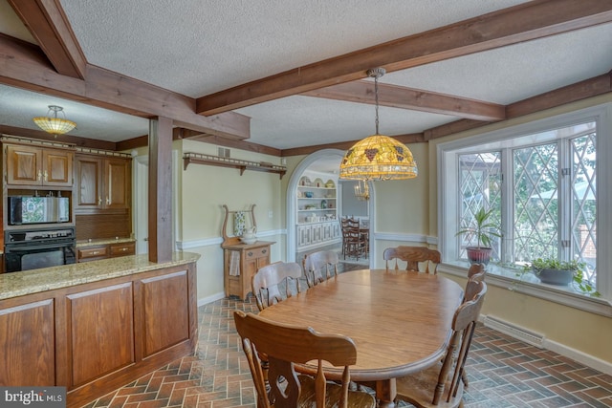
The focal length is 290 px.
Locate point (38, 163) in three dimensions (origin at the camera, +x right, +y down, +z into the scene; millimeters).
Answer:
(-3237, -486, 3564)

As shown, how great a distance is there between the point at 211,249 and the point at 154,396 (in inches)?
88.4

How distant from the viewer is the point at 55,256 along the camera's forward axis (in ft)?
11.9

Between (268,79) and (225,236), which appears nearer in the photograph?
(268,79)

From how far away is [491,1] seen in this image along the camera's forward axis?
4.73ft

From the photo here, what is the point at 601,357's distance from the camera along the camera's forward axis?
2.37 metres

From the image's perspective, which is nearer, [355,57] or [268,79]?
[355,57]

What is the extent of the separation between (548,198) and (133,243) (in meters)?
5.39

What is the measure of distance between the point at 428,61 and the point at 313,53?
2.36ft

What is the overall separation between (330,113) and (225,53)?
159 cm

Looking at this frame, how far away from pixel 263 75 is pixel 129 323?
2170mm

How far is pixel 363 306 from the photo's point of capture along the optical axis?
1.88m

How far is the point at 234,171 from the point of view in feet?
15.1

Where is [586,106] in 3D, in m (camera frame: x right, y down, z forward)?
(2.35, -0.82, 2.46)

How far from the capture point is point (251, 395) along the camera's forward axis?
2.14 metres

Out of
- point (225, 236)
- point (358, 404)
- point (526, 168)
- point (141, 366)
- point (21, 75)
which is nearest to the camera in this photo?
point (358, 404)

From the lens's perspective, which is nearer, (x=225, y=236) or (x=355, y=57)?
(x=355, y=57)

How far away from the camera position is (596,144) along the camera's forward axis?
243 cm

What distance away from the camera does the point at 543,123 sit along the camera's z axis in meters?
2.76

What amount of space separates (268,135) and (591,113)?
137 inches

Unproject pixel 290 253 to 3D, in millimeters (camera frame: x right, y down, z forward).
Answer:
(-293, 923, 5461)

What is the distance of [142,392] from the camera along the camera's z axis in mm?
2182

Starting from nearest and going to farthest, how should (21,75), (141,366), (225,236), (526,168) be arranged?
1. (21,75)
2. (141,366)
3. (526,168)
4. (225,236)
